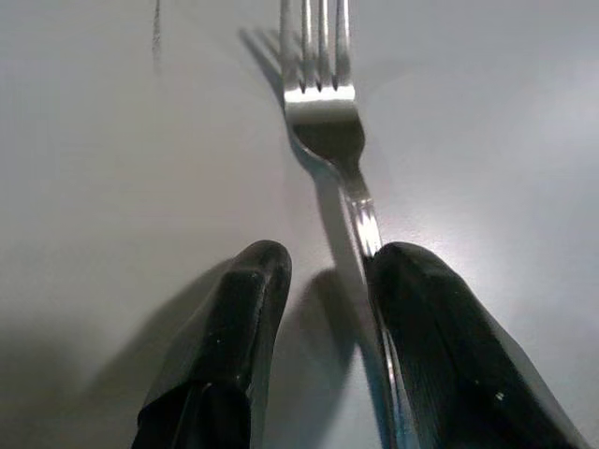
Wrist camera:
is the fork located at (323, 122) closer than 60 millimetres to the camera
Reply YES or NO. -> NO
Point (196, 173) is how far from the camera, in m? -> Point (196, 173) lies at roughly 0.130 metres from the camera.
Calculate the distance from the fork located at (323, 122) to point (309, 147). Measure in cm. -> Between the fork located at (323, 122) and point (309, 147), the distance is 1.2 centimetres.
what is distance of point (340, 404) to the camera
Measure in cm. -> Seen from the camera, point (340, 404) lies at a depth of 10.5 centimetres.
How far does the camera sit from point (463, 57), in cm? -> Point (463, 57) has a depth from the camera of 16.5 centimetres.
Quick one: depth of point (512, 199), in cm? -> The range from the camera to point (512, 199) is 14.0 centimetres.
